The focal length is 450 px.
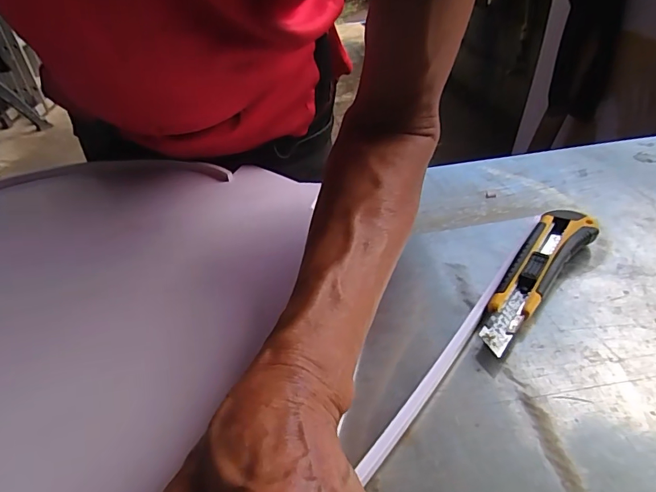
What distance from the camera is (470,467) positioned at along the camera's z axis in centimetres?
23.7

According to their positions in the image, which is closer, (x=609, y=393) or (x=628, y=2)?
(x=609, y=393)

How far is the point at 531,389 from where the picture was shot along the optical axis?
10.55 inches

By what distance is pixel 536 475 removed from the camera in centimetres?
22.9

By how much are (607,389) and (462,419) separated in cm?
8.7

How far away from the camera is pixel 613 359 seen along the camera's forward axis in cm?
27.9

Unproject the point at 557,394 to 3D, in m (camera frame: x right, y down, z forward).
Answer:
(0.135, 0.088, 0.264)

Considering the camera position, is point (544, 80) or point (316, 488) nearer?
point (316, 488)

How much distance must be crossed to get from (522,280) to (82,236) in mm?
466

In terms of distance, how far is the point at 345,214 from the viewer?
28.9cm

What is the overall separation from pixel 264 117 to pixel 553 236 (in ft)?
0.97

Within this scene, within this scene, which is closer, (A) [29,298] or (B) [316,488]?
(B) [316,488]

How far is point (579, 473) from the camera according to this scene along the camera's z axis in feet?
0.74

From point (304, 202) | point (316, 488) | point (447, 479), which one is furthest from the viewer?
point (304, 202)

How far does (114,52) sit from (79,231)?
281mm

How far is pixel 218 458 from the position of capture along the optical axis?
0.18 metres

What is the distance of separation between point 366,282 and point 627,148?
16.68 inches

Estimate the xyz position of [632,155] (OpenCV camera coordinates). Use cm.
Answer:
(33.8, -10.0, 49.8)

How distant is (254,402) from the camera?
0.20m

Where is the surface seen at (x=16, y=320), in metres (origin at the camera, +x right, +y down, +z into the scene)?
(-0.330, 0.079, 0.475)

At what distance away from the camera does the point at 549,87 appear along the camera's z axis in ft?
5.79

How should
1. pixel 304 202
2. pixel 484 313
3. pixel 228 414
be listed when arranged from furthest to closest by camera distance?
pixel 304 202 > pixel 484 313 > pixel 228 414
